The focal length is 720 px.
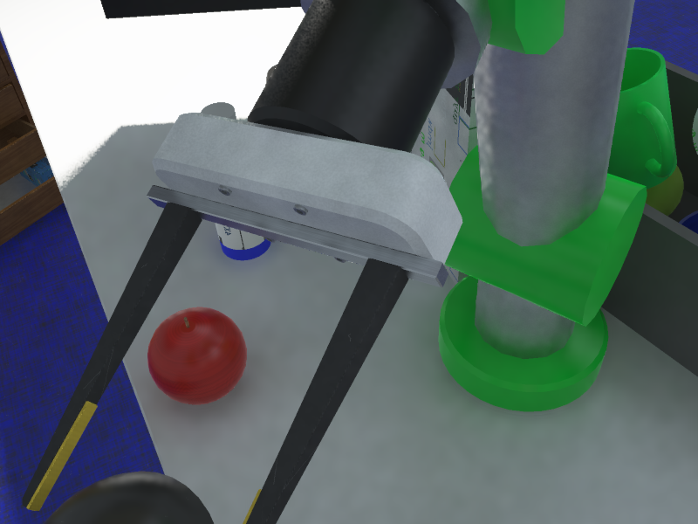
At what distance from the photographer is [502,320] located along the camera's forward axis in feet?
1.802

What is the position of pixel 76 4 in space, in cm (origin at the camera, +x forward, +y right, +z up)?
(114.3, -43.4, 40.9)

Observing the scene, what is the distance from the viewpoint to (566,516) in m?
0.513

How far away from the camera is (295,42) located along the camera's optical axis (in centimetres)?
26.7

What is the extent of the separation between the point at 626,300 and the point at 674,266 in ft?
0.229

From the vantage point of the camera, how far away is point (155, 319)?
667 mm

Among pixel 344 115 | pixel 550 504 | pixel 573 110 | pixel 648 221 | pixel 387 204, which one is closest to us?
pixel 387 204

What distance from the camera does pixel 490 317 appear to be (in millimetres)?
559

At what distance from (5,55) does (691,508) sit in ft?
6.567

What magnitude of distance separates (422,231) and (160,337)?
0.381m

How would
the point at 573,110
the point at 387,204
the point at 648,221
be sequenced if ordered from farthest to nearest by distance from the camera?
the point at 648,221 → the point at 573,110 → the point at 387,204

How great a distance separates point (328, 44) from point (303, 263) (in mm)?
460

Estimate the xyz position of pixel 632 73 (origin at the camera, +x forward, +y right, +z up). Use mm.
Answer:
(641, 252, 168)

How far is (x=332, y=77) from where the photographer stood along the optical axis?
25.0 centimetres

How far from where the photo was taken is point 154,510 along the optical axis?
9.02 inches

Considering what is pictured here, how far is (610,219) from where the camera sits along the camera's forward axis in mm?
457

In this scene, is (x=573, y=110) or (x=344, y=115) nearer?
(x=344, y=115)

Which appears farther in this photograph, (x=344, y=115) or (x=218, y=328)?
(x=218, y=328)

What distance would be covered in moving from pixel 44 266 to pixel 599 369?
169.1 centimetres

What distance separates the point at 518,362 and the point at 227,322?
0.234 m

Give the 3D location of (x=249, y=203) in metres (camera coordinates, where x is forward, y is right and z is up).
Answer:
(0.262, -0.036, 0.021)

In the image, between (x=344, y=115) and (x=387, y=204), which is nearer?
(x=387, y=204)

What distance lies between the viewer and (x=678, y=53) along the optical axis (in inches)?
98.79
